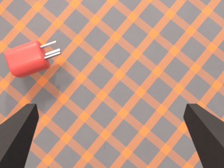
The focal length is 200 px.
[INFO] viewer distance to point column 181, row 95: 24 centimetres
[INFO] viewer distance to the charger at column 29, row 58: 20 centimetres
[INFO] viewer distance to point column 15, row 18: 23 centimetres
[INFO] viewer distance to point column 72, row 152: 23 centimetres
[INFO] viewer distance to point column 217, row 105: 25 centimetres
[INFO] viewer distance to point column 36, row 33: 24 centimetres
